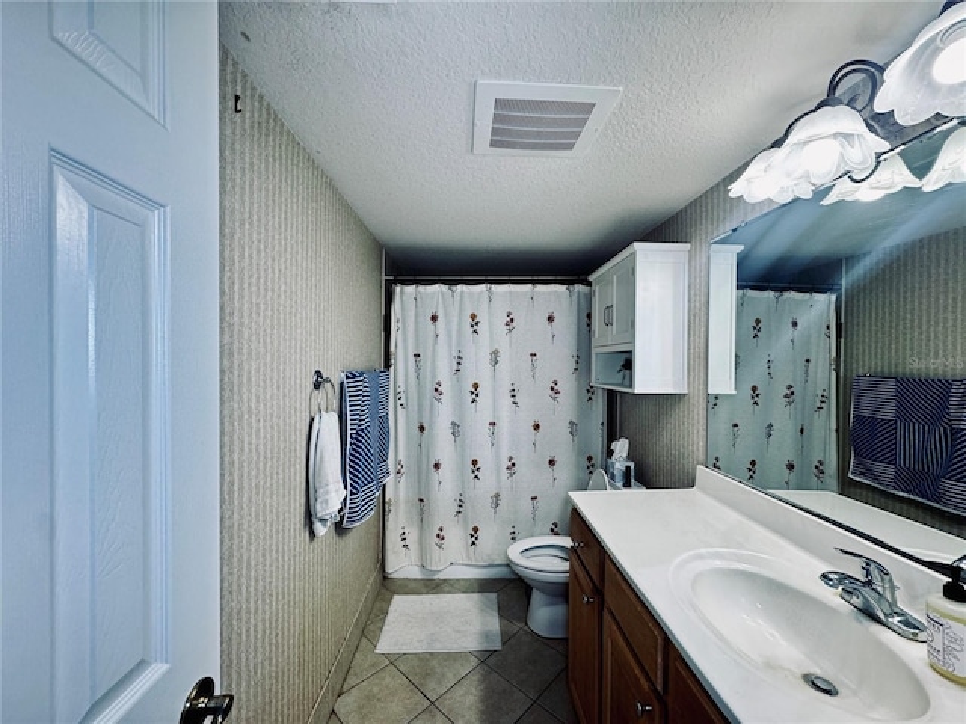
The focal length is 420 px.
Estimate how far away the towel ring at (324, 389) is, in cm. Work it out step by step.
Edges: (318, 369), (319, 412)
Actual size ≈ 17.3 cm
Apparent size = sqrt((319 - 318)^2 + (412 - 369)^2) = 43 px
Depth = focal length * actual size / apparent size = 420 * 17.3 / 43 = 169.0 cm
